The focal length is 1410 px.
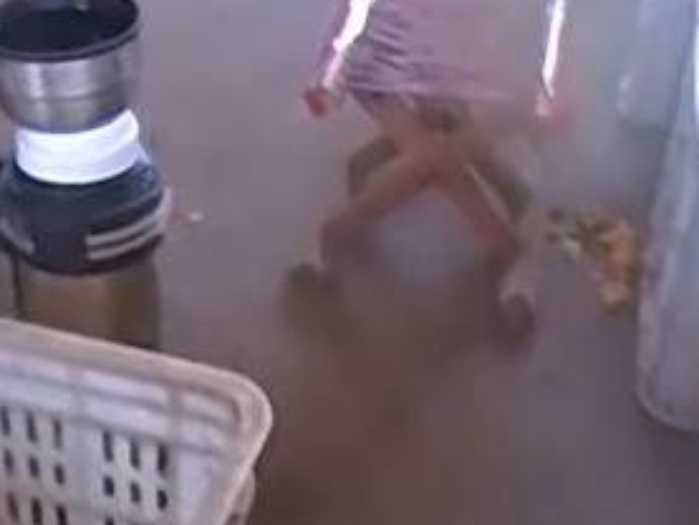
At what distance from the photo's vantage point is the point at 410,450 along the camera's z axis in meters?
1.135

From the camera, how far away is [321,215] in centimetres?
137.4

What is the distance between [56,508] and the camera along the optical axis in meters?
0.891

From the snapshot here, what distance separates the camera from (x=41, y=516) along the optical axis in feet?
2.940

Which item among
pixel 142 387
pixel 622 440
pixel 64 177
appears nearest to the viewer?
pixel 142 387

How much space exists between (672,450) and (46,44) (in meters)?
0.625

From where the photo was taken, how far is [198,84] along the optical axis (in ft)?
5.355

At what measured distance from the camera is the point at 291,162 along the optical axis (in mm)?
1697

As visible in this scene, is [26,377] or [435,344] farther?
[435,344]

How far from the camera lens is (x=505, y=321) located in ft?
4.307

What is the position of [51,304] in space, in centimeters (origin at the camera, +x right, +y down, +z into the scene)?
(-20.4, 2.9, 95.8)

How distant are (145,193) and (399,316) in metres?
0.433

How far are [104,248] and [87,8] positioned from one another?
0.526ft

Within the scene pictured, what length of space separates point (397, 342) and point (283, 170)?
469 millimetres

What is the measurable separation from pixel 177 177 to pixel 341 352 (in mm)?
499

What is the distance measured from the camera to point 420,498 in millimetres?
1085

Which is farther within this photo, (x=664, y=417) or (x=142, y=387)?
(x=664, y=417)

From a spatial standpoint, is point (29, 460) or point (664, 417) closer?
point (29, 460)

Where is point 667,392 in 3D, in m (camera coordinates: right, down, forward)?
(0.269, 0.111, 1.231)

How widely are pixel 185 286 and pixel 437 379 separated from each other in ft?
0.885

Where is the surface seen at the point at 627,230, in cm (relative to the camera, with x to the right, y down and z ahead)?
(27.2, -3.1, 142.2)

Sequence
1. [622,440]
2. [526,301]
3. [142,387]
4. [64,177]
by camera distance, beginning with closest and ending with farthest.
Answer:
1. [142,387]
2. [64,177]
3. [622,440]
4. [526,301]

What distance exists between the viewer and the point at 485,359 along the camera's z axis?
1276 millimetres
